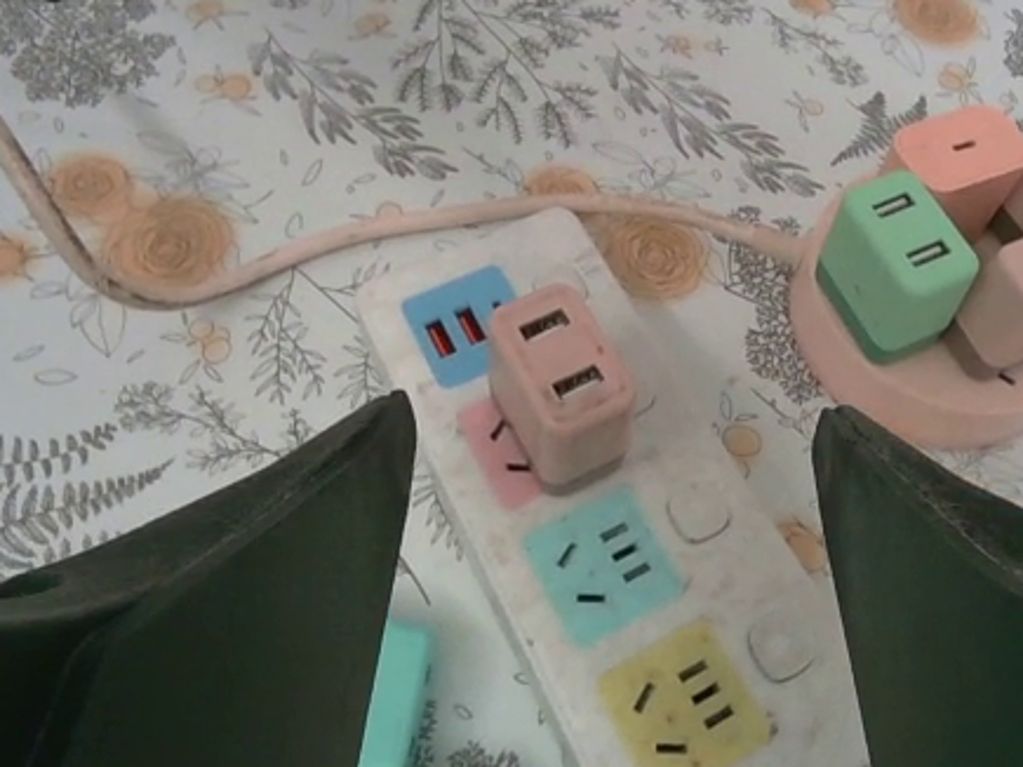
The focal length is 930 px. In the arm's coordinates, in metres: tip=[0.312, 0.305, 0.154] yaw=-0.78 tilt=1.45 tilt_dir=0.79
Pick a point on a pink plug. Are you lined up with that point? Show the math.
Pink plug: at (558, 379)
Spot straight below the gripper: (583, 615)
Gap right in the image ≈ -0.010 m
Gap up in the image ≈ 0.045 m
Image right, in the arm's axes = (cos(yaw), sin(yaw)) = (cos(-0.78), sin(-0.78)) = (0.711, -0.703)
Image up, in the arm's axes = (-sin(yaw), cos(yaw)) = (0.703, 0.711)
Move = gap right * image right + gap up * image up = -0.010 * (0.711, -0.703) + 0.045 * (0.703, 0.711) = (0.025, 0.039) m
Target = tip + move = (0.312, 0.305) + (0.025, 0.039) = (0.337, 0.344) m
Length of the move = sqrt(0.025^2 + 0.039^2) = 0.046 m
Lined up (within 0.02 m)? 0.046 >= 0.02, so no
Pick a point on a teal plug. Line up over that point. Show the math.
Teal plug: at (897, 269)
Spot straight below the gripper: (583, 615)
Gap right in the image ≈ 0.082 m
Gap up in the image ≈ 0.085 m
Image right, in the arm's axes = (cos(yaw), sin(yaw)) = (cos(-0.78), sin(-0.78)) = (0.711, -0.703)
Image up, in the arm's axes = (-sin(yaw), cos(yaw)) = (0.703, 0.711)
Move = gap right * image right + gap up * image up = 0.082 * (0.711, -0.703) + 0.085 * (0.703, 0.711) = (0.118, 0.003) m
Target = tip + move = (0.312, 0.305) + (0.118, 0.003) = (0.430, 0.308) m
Length of the move = sqrt(0.118^2 + 0.003^2) = 0.118 m
Lined up before moving (within 0.02 m)? 0.118 >= 0.02, so no
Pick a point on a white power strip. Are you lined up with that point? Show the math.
White power strip: at (678, 641)
Spot straight below the gripper: (583, 615)
Gap right in the image ≈ 0.024 m
Gap up in the image ≈ -0.006 m
Image right, in the arm's axes = (cos(yaw), sin(yaw)) = (cos(-0.78), sin(-0.78)) = (0.711, -0.703)
Image up, in the arm's axes = (-sin(yaw), cos(yaw)) = (0.703, 0.711)
Move = gap right * image right + gap up * image up = 0.024 * (0.711, -0.703) + (-0.006) * (0.703, 0.711) = (0.013, -0.021) m
Target = tip + move = (0.312, 0.305) + (0.013, -0.021) = (0.325, 0.284) m
Length of the move = sqrt(0.013^2 + (-0.021)^2) = 0.025 m
Lined up (within 0.02 m)? 0.025 >= 0.02, so no
